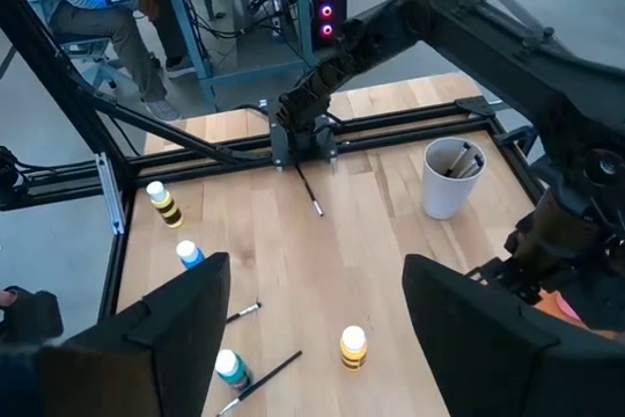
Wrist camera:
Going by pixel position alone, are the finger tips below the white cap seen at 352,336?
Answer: No.
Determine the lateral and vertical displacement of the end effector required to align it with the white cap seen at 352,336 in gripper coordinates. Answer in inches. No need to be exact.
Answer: 3 inches to the right and 10 inches down.
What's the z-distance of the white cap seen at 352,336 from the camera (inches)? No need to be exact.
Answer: 17 inches.
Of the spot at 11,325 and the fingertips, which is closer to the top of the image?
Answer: The fingertips.
